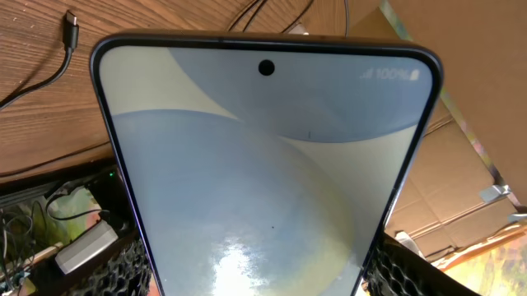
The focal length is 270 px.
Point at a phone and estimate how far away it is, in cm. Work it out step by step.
Pixel: (266, 124)
Endpoints: (118, 164), (409, 164)
Span in pixels = 409 - 118 = 291 px
Real span ≈ 7.6 cm
Depth = focal length × real span / span in pixels = 270 × 7.6 / 291 = 7.1 cm
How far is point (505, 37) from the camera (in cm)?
46.4
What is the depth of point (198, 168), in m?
0.07
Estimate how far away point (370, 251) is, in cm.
8.6
